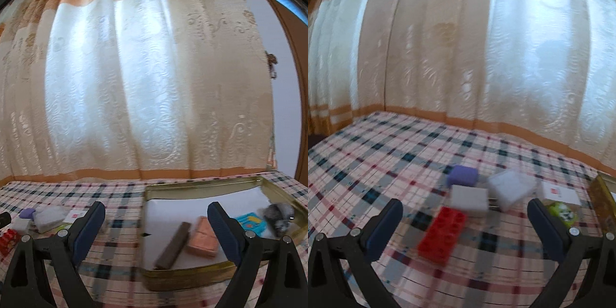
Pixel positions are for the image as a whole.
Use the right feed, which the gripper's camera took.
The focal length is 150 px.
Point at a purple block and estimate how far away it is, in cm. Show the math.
Location: (462, 175)
Edge pixels: (446, 177), (479, 175)
Span in pixels = sqrt((479 - 446)**2 + (177 - 175)**2) = 33 px
Physical span ~ 4.8 cm
Distance from the camera = focal length * physical span / span in pixels = 150 * 4.8 / 33 = 21.8 cm
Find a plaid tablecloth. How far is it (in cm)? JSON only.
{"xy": [371, 161], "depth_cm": 23.7}
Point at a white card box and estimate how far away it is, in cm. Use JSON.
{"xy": [559, 193], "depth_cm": 20.1}
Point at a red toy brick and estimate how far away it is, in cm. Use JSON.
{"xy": [443, 236], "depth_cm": 13.4}
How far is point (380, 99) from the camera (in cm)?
43.2
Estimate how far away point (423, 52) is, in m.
0.321
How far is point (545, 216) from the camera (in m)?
0.077
